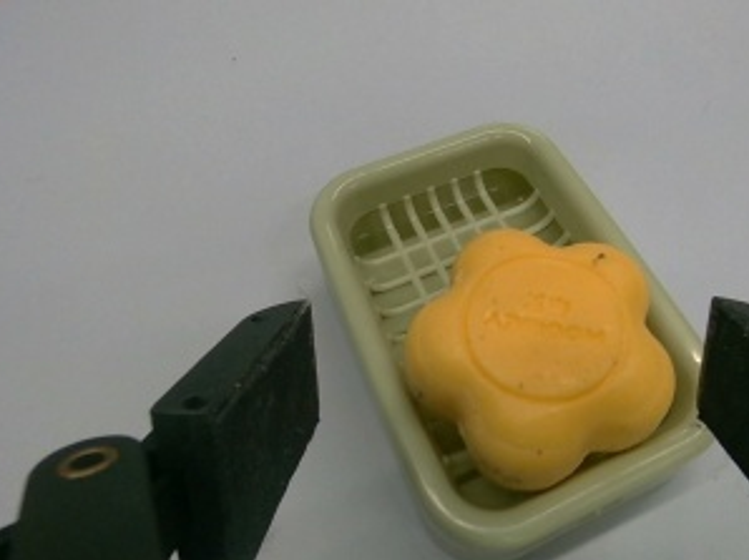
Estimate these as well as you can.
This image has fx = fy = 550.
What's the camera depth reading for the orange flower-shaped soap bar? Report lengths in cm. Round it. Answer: It's 12cm away.
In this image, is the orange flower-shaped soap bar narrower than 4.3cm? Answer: No
